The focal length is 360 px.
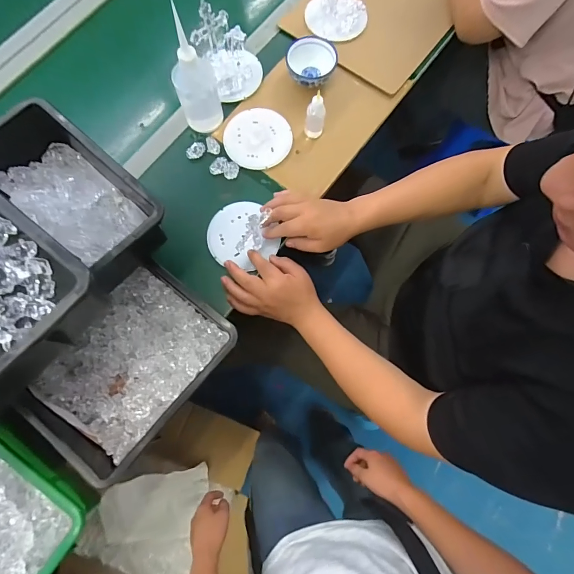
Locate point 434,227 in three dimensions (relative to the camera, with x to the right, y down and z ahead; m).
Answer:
(0.326, -0.132, 0.800)

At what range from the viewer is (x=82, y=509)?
1.603ft

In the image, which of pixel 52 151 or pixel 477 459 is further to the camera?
pixel 52 151

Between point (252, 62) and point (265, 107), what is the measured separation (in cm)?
10.0

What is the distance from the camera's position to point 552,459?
361 millimetres

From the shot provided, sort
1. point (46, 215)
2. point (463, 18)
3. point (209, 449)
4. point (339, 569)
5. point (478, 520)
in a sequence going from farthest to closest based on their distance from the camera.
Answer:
point (478, 520)
point (209, 449)
point (463, 18)
point (46, 215)
point (339, 569)

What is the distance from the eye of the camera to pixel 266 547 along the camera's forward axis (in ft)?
1.764

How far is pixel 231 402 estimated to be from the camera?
1279 mm

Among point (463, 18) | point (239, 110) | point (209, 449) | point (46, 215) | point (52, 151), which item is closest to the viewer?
point (46, 215)

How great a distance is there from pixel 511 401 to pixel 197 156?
0.641 metres

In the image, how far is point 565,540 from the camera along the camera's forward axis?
1.156 metres

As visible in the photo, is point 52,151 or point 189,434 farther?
point 189,434

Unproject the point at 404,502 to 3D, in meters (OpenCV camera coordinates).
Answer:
(0.158, 0.290, 0.488)

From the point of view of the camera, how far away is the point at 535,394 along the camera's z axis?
0.362 meters

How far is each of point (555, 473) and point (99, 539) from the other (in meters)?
1.136

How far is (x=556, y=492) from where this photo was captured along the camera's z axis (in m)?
0.371

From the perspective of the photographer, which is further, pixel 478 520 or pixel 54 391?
pixel 478 520

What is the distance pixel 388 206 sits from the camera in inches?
25.08

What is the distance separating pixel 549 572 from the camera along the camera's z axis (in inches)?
44.74

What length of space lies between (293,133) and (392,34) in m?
0.345

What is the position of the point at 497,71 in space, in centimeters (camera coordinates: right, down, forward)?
(56.6, -58.0, 97.2)

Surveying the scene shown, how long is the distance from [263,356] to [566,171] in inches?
41.03

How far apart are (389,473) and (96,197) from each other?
60.9cm
